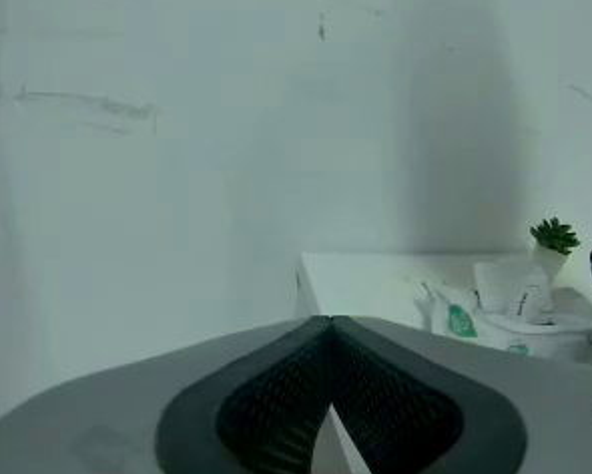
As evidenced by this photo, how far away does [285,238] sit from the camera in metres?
0.351

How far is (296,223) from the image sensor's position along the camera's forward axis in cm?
34.6

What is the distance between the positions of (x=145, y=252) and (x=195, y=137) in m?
0.140

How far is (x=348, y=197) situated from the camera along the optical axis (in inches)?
13.57

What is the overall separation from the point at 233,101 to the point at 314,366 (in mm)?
263

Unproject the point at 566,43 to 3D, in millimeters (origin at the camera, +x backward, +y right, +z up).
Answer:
(-304, 428, 284)

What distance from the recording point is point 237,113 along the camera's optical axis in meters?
0.285

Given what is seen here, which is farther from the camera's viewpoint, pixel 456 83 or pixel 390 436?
pixel 456 83

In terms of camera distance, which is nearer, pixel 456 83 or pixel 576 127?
pixel 456 83

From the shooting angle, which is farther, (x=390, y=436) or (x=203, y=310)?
(x=203, y=310)

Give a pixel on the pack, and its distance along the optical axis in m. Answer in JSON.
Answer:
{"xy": [528, 310], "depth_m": 0.214}

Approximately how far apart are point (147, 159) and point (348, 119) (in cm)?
21.7

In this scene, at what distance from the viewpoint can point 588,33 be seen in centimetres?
30.0

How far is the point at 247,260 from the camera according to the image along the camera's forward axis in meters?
0.353

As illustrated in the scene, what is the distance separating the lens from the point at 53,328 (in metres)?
0.346

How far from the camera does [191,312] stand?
368 millimetres

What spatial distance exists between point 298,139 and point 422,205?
0.604 feet

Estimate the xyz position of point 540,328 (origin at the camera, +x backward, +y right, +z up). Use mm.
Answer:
(-191, 181, -78)
